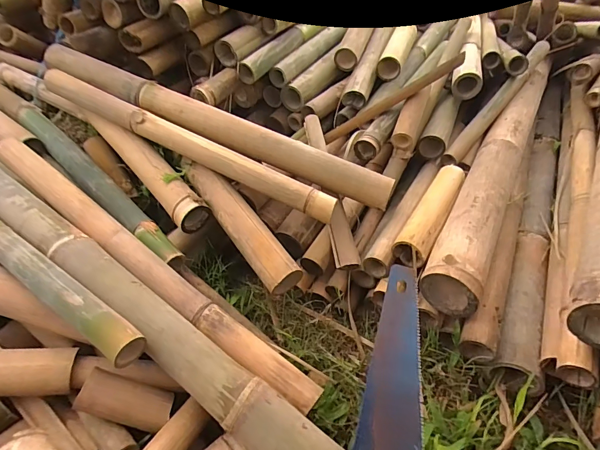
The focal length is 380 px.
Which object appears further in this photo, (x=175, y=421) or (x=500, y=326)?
(x=500, y=326)

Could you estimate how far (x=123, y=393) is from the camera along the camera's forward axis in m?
0.528

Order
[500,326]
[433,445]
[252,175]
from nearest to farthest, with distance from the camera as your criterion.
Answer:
[433,445] < [500,326] < [252,175]

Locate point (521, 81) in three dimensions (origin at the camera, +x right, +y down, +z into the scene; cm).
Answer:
(58.6, -37.9, 101.3)

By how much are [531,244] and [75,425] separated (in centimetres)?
86.6

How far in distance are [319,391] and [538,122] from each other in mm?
1027

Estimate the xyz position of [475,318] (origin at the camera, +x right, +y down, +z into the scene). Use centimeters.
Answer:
(28.3, 15.1, 61.8)

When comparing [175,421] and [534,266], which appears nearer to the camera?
[175,421]

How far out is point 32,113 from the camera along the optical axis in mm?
859

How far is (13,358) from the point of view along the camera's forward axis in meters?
0.561

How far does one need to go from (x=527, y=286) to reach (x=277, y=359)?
0.470 meters

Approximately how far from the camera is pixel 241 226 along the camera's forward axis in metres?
0.680

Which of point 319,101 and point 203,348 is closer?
point 203,348

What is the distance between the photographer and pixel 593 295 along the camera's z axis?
0.469 metres

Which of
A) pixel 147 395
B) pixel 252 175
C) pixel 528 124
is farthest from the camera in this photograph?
pixel 528 124

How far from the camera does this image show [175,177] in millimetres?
744

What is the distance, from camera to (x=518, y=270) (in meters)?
0.716

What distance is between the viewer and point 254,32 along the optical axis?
0.904 meters

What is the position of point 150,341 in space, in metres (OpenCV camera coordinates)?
(-0.206, 0.160, 0.526)

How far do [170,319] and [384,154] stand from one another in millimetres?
585

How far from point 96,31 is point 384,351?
951 millimetres

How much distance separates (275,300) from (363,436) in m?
0.351

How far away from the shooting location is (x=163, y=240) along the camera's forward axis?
692mm
